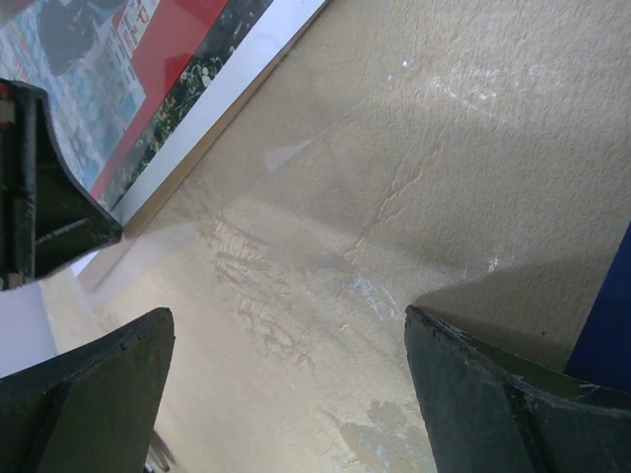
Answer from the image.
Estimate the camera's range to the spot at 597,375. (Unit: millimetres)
About 121 mm.
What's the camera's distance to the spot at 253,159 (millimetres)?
It's 186 mm away.
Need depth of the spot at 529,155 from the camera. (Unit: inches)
About 5 in.
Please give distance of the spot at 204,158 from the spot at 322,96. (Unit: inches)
Approximately 3 in.
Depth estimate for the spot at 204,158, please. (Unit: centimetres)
Its depth is about 21 cm.
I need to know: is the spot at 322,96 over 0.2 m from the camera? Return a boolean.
False
